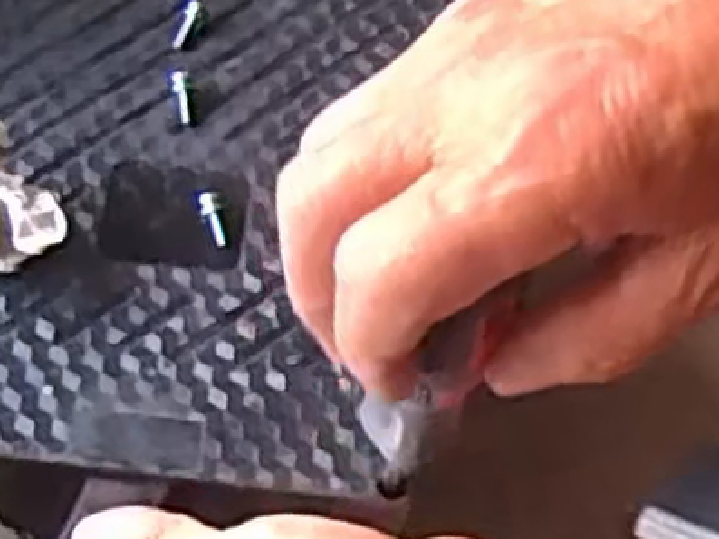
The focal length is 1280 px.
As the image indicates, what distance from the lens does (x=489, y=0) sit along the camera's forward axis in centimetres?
28.7

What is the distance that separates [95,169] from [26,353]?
0.07 m

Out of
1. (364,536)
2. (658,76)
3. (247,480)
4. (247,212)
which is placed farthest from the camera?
(247,212)

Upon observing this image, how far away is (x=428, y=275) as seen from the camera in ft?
0.84

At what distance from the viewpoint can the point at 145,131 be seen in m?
0.45

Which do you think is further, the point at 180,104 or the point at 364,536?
the point at 180,104

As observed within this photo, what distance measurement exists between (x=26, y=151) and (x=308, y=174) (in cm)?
19.3

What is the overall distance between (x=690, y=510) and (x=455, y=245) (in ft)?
0.36

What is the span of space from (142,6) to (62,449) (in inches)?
6.82

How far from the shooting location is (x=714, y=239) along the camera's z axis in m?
0.27

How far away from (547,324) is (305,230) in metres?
0.06

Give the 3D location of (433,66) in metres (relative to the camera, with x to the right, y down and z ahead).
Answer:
(0.016, -0.044, 0.281)

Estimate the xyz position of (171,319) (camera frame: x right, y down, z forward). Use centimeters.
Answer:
(-6.2, 1.6, 42.0)

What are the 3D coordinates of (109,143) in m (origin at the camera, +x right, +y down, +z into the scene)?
(-0.088, -0.044, 0.447)

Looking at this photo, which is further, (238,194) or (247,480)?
(238,194)

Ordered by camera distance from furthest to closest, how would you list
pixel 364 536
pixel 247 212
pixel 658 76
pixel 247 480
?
pixel 247 212
pixel 247 480
pixel 364 536
pixel 658 76

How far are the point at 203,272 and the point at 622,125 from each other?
0.674 feet

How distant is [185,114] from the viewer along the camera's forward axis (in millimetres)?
450

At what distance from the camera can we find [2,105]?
0.45 meters

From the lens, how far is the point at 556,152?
0.824ft

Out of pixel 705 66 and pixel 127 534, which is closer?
pixel 705 66

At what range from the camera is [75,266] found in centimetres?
42.5

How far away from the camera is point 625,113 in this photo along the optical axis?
9.97 inches
